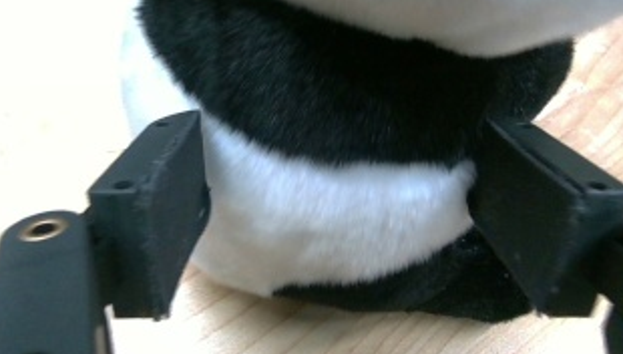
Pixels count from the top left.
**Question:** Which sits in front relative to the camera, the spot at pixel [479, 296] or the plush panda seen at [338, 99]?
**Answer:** the plush panda seen at [338, 99]

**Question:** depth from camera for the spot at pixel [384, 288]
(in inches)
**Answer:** 4.7 in

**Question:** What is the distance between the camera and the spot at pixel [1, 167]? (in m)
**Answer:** 0.186 m

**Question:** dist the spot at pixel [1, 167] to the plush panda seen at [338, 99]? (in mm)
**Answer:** 169 mm

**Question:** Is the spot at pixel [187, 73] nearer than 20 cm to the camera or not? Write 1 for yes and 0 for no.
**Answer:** 1

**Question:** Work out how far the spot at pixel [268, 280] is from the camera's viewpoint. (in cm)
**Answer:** 10.9 cm

